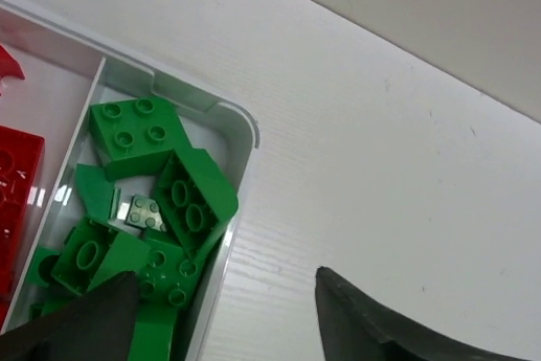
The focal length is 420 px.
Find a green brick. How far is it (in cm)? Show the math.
Position in the image: (135, 133)
Endpoints: (95, 143), (184, 131)
Size in the image = sqrt((184 - 95)**2 + (143 - 131)**2) = 90 px
True size ~ 4.3 cm
Distance from the camera = focal length * true size / size in the image = 420 * 4.3 / 90 = 20.1 cm
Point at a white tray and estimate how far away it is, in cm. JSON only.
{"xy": [74, 72], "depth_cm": 21.2}
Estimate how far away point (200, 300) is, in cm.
19.8
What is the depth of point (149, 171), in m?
0.21
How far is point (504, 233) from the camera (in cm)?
33.7
